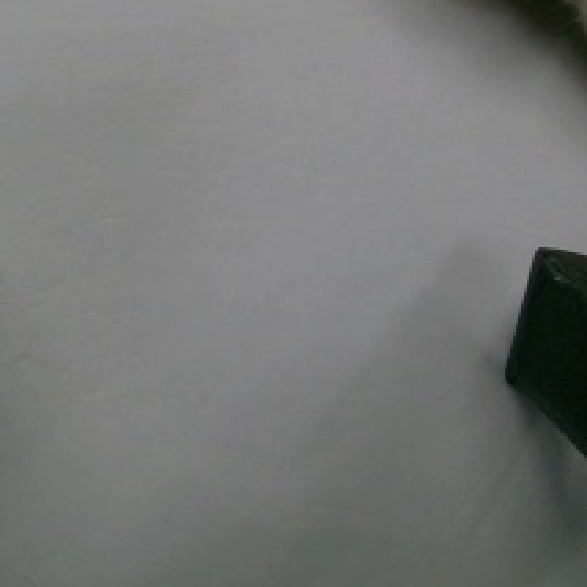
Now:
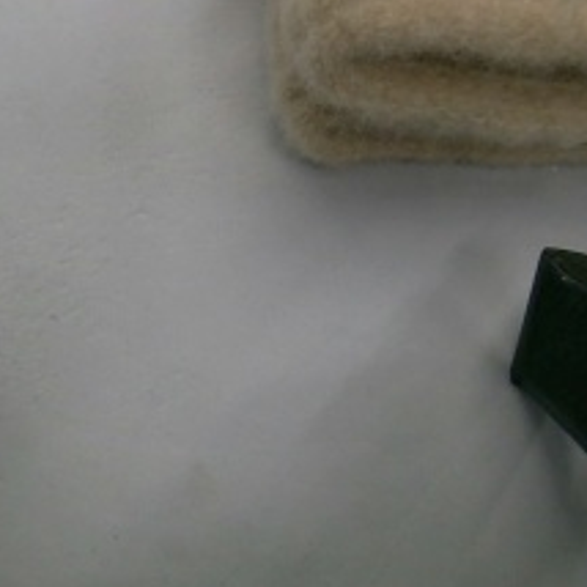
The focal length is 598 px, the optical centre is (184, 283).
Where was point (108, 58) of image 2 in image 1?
[0, 173]
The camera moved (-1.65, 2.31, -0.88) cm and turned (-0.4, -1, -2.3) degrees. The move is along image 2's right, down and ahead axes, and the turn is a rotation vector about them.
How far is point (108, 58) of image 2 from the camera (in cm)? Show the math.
Match in image 1: (0, 173)
Lens distortion: small
Corrected for the turn = (0, 173) rotated by (0.4, 1, 2.3) degrees = (16, 162)
Parallax in y = 162 - 58 = 104 px
Pixels from centre = 162 - 283 = -121 px
Depth = (focal length * move down - pixels from centre * move ahead) / parallax = (598 * 2.31 - (-121) * (-0.88)) / 104 = (1381.38 - 106.48) / 104 = 1274.9 / 104 = 12.3 cm
